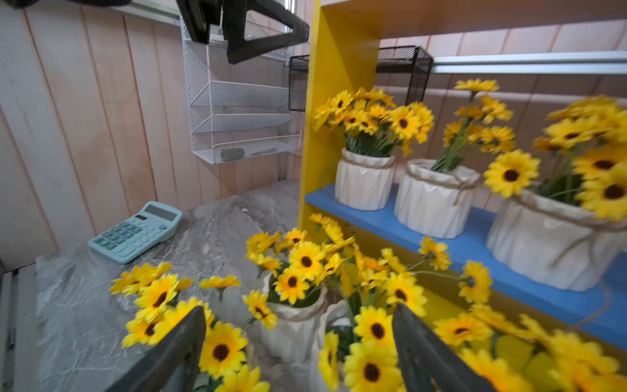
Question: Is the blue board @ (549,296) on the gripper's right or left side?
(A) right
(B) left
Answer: (A) right

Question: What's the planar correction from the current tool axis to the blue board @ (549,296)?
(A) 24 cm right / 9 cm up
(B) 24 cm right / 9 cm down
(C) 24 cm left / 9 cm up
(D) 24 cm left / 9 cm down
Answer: (B) 24 cm right / 9 cm down

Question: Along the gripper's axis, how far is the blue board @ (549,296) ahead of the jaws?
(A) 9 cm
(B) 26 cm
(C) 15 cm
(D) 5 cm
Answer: (A) 9 cm

